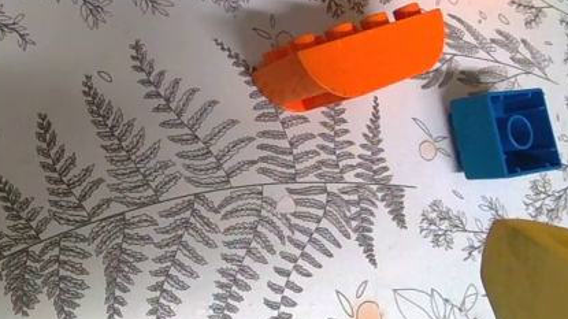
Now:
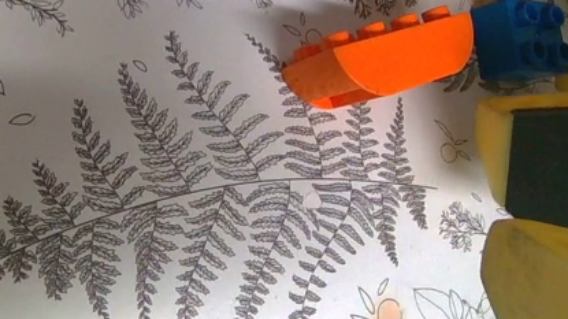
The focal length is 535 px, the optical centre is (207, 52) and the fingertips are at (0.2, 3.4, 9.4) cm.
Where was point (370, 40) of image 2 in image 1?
[336, 42]
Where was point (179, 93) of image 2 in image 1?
[146, 102]
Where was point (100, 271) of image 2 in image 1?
[68, 285]
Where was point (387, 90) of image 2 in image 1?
[355, 92]
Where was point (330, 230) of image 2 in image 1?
[305, 234]
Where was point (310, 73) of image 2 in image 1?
[280, 76]
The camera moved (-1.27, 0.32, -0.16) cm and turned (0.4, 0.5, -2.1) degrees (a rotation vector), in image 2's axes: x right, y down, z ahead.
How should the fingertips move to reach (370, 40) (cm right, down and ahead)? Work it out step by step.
Match in image 1: (336, 42)
Lens distortion: small
With the camera's turn undone = (336, 42) rotated by (-0.4, -0.5, 2.1) degrees = (331, 50)
Shift in x = 331 - 370 = -39 px
Pixels from centre = 331 - 207 = 124 px
Depth = (focal length · move right - pixels from centre · move ahead) / shift = (535 · (-1.27) - 124 · (-0.16)) / (-39) = (-679.45 - (-19.84)) / (-39) = -659.61 / (-39) = 16.9 cm
Right of the camera = (x - centre x) · depth / focal length = (370 - 207) · 16.9 / 535 = 5.1 cm
Down from the camera = (y - centre y) · depth / focal length = (40 - 52) · 16.9 / 535 = -0.4 cm
Offset = (right, down, depth) - fingertips = (5.1, -0.4, 16.9) - (0.2, 3.4, 9.4) = (4.9, -3.8, 7.5) cm
Between the fingers? no
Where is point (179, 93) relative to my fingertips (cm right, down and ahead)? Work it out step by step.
Match in image 1: (146, 102)
Lens distortion: small
With the camera's turn undone = (146, 102) rotated by (-0.4, -0.5, 2.1) degrees = (139, 103)
Shift in x = 139 - 179 = -40 px
Pixels from centre = 139 - 207 = -68 px
Depth = (focal length · move right - pixels from centre · move ahead) / shift = (535 · (-1.27) - (-68) · (-0.16)) / (-40) = (-679.45 - 10.88) / (-40) = -690.33 / (-40) = 17.3 cm
Right of the camera = (x - centre x) · depth / focal length = (179 - 207) · 17.3 / 535 = -0.9 cm
Down from the camera = (y - centre y) · depth / focal length = (93 - 52) · 17.3 / 535 = 1.3 cm
Offset = (right, down, depth) - fingertips = (-0.9, 1.3, 17.3) - (0.2, 3.4, 9.4) = (-1.1, -2.1, 7.9) cm
Between the fingers? no
